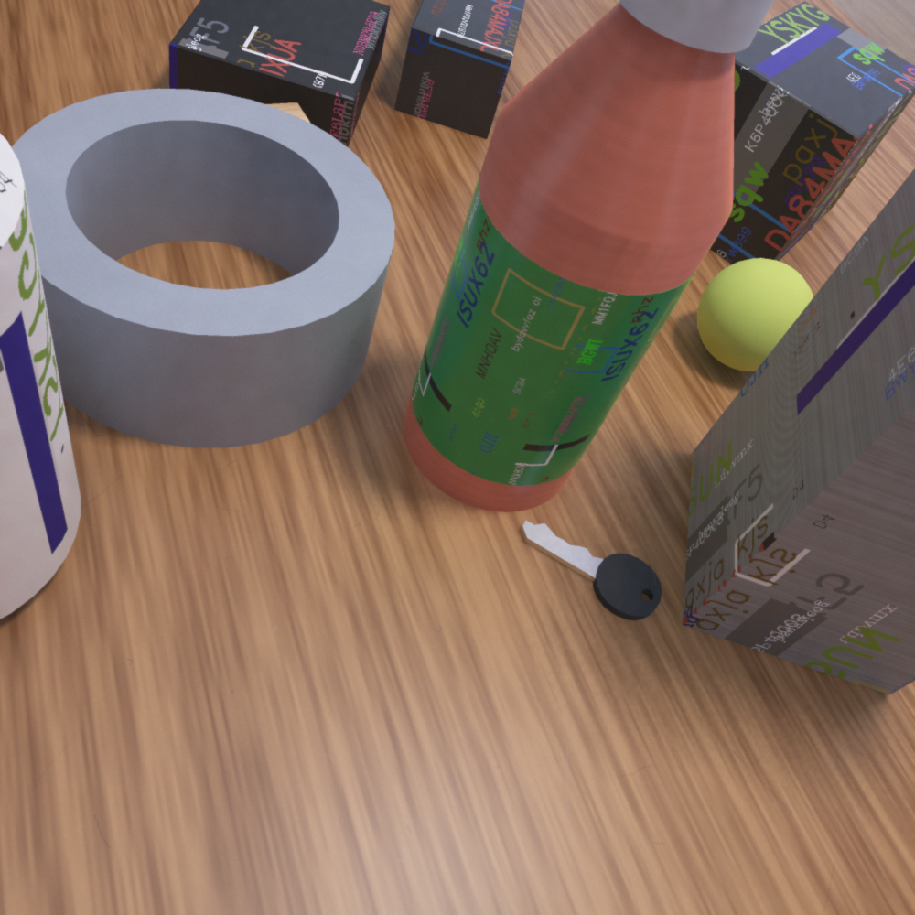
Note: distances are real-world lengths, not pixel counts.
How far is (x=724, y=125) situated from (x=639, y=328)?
0.05m

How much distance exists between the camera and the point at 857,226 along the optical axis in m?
0.43

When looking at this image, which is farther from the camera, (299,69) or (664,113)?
(299,69)

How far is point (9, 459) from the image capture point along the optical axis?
0.546 feet

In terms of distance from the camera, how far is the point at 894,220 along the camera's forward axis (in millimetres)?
209

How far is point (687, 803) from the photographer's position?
0.727 ft

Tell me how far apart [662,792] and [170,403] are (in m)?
0.17

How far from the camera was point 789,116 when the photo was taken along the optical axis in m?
0.33

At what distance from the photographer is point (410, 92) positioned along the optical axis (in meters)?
0.38

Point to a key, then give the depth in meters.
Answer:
(606,574), 0.255 meters

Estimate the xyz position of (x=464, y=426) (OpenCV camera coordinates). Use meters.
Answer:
(0.002, -0.009, 0.238)

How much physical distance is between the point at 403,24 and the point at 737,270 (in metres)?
0.24

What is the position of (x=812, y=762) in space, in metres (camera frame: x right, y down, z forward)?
(0.101, 0.087, 0.238)

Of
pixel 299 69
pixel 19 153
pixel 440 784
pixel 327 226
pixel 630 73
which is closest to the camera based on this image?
pixel 630 73

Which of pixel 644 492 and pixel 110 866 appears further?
pixel 644 492

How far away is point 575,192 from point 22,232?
0.11 meters

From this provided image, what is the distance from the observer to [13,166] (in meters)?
0.15

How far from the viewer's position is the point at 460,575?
246mm
